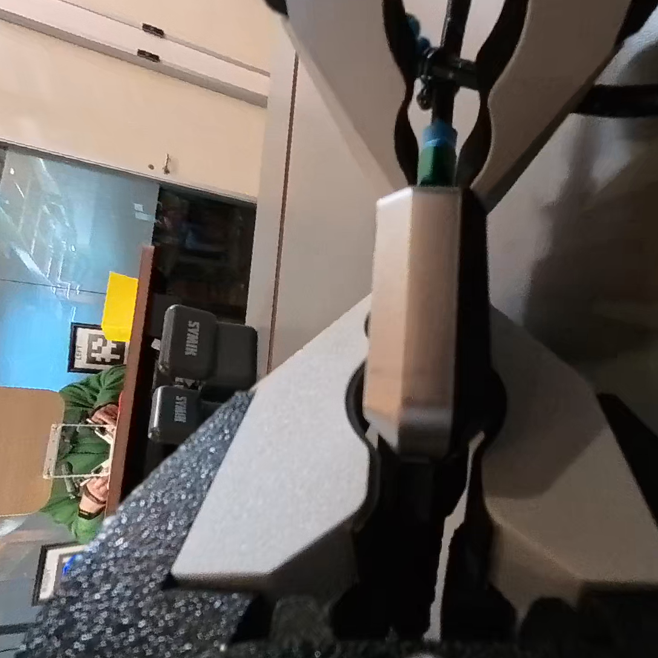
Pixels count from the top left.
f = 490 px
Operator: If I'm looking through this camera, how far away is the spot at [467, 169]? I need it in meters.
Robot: 0.12
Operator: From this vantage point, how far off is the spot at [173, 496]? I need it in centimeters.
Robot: 8
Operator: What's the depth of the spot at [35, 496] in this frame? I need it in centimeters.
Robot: 152
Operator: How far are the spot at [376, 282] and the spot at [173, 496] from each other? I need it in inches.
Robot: 2
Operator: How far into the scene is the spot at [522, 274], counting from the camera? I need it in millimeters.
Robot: 139
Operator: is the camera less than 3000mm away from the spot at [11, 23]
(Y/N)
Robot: N
